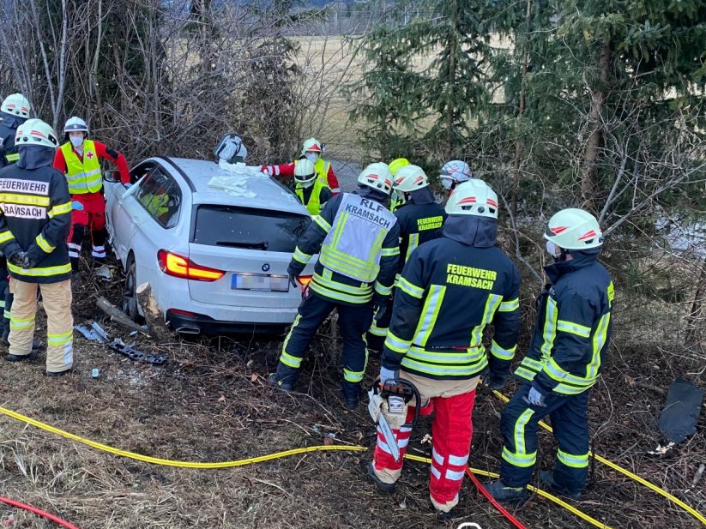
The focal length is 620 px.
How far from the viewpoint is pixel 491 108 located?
24.9 feet

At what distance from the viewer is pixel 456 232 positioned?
3697 millimetres

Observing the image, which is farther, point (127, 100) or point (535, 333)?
point (127, 100)

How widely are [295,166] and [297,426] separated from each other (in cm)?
357

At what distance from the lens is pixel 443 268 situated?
3.67m

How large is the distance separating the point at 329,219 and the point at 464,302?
4.85ft

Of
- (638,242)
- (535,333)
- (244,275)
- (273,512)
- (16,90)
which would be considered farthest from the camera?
(16,90)

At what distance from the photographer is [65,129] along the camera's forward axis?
6708mm

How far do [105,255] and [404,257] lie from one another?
402 cm

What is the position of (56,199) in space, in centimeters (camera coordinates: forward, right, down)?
(450, -222, -49)

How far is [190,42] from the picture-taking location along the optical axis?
983cm

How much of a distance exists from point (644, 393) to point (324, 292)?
328 centimetres

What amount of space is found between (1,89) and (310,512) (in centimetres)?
796

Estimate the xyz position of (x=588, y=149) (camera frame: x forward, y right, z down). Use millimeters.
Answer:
(6192, 2310, -1135)

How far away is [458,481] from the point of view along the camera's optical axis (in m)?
3.93

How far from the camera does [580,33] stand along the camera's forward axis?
5794mm

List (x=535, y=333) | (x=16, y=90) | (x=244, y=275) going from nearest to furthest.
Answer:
(x=535, y=333), (x=244, y=275), (x=16, y=90)

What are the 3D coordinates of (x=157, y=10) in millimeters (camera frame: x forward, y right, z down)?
(9416, -3049, -3959)

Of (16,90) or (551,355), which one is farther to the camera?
(16,90)

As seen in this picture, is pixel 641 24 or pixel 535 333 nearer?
pixel 535 333

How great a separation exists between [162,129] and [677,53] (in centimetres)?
701

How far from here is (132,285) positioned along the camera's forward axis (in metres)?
6.01

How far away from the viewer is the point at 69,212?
15.0 ft
